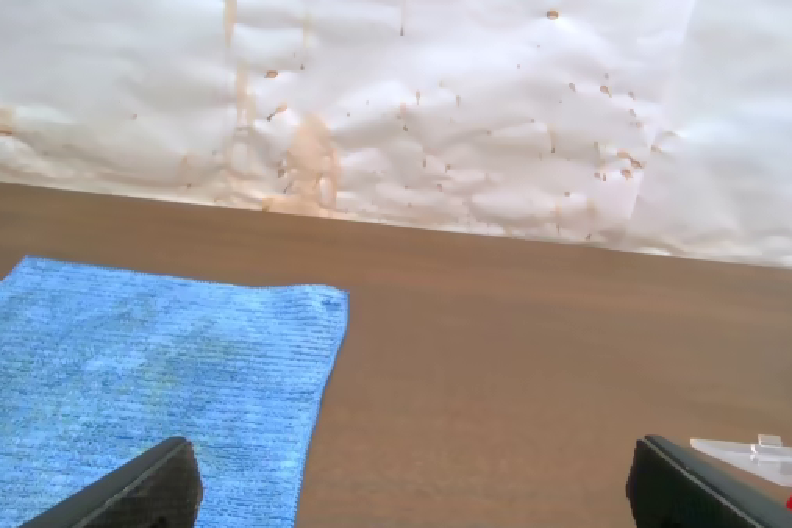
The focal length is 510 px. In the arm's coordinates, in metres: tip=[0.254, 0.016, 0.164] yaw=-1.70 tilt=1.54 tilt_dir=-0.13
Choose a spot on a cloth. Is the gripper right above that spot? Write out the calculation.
Cloth: at (117, 374)
Going straight down, the gripper lands: below the picture
Gap right in the picture ≈ -0.187 m
Gap up in the picture ≈ 0.190 m
Picture right, in the arm's axes = (cos(yaw), sin(yaw)) = (cos(-1.70), sin(-1.70)) = (-0.129, -0.992)
Picture up, in the arm's axes = (-sin(yaw), cos(yaw)) = (0.992, -0.129)
Move = gap right × picture right + gap up × picture up = -0.187 × (-0.129, -0.992) + 0.190 × (0.992, -0.129) = (0.213, 0.161) m
Goal = tip + move = (0.254, 0.016) + (0.213, 0.161) = (0.467, 0.177) m
Distance to move = √(0.213² + 0.161²) = 0.267 m
Lined up (within 0.02 m)? 0.267 ≥ 0.02, so no
